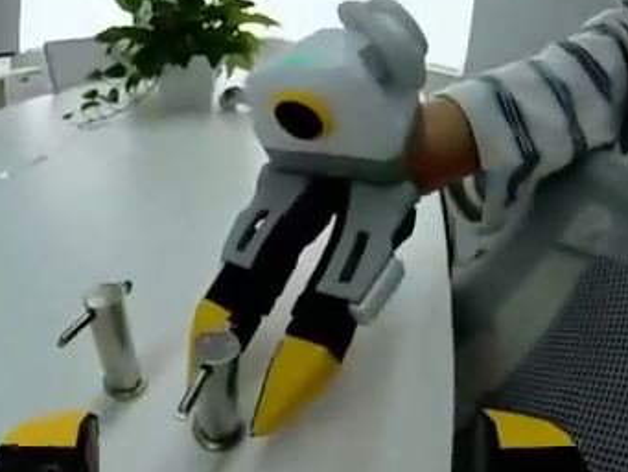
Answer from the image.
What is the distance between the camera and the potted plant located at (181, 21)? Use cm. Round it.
72 cm
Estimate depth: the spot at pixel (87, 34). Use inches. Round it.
107 in
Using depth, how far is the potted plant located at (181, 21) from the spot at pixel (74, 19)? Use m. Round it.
3.11 m
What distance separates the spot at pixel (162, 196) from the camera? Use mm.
406 mm
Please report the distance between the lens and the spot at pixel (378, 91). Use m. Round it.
0.15 m
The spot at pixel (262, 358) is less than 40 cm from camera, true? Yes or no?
yes
